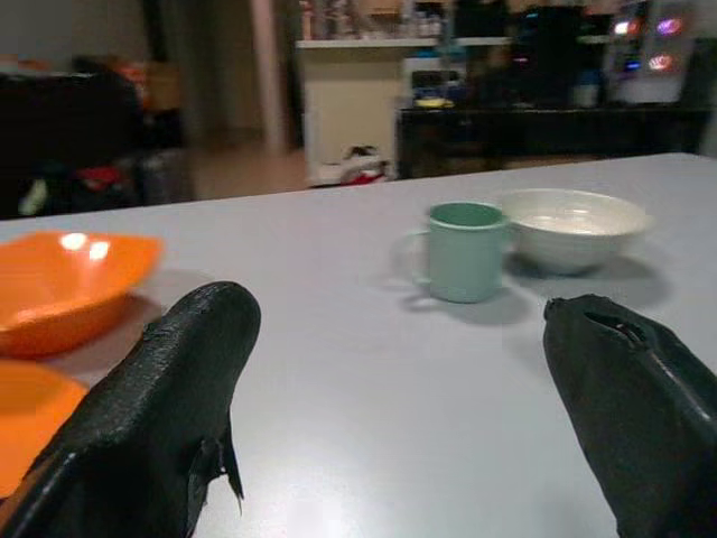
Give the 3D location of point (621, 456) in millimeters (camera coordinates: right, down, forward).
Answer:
(42, 30, 73)

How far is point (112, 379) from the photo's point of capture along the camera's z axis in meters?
0.064

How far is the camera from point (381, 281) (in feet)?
1.581

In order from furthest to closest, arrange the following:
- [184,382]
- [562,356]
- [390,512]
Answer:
[390,512]
[562,356]
[184,382]

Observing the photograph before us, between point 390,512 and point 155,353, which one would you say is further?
point 390,512

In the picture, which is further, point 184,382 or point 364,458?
point 364,458

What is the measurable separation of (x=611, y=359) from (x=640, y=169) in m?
1.022

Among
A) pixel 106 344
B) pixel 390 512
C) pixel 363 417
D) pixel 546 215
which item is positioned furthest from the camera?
pixel 546 215

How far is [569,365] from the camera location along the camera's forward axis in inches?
3.54

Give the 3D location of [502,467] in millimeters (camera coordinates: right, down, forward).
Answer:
(82, 116, 265)

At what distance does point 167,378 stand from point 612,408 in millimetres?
70

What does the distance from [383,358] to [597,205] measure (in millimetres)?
334

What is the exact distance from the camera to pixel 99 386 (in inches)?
2.50

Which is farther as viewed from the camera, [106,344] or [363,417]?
[106,344]

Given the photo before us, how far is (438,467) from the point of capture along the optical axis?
0.268 metres

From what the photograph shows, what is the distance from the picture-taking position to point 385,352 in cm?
37.0

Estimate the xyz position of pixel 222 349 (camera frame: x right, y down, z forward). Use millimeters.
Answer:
(-25, 14, 82)

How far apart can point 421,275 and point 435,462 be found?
0.248 meters

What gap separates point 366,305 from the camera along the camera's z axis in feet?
1.437

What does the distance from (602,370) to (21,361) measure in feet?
1.372

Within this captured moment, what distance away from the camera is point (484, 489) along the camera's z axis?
0.832ft

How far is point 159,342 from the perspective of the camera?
0.071 metres
